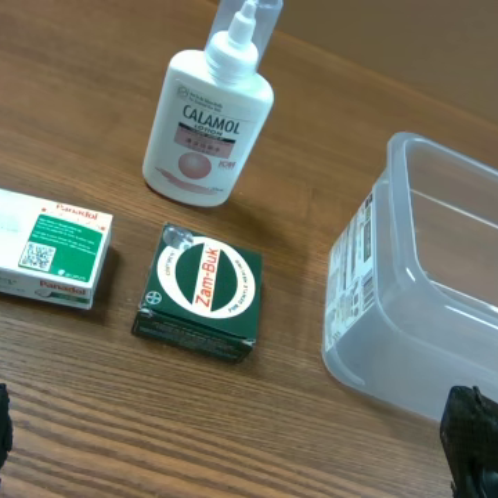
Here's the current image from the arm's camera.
the small green Zam-Buk box seen at [198, 305] aperture needed = 2.4 inches
depth reading for the Calamol bottle seen at [217, 97] = 9.6 inches
the small green Zam-Buk box seen at [198, 305]–the Calamol bottle seen at [217, 97] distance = 4.4 inches
measured depth of the small green Zam-Buk box seen at [198, 305] = 9.1 inches
